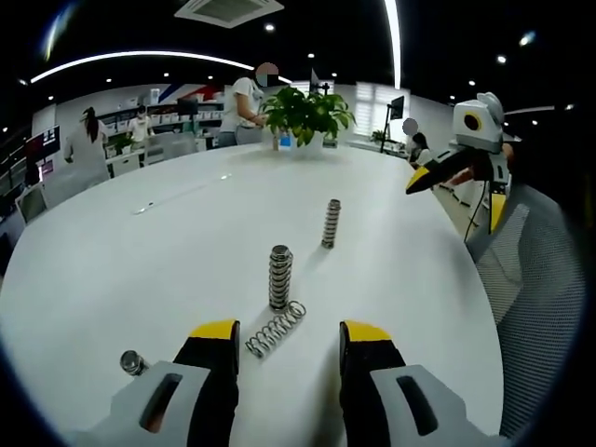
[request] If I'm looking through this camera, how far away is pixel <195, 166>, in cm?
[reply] 64.8 cm
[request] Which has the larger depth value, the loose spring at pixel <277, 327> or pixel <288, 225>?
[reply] pixel <288, 225>
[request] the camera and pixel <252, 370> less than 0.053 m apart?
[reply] no
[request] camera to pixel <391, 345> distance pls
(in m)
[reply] 0.075 m
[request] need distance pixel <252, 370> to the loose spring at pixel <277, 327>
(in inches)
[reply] 1.6 in
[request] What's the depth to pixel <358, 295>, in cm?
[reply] 16.9 cm
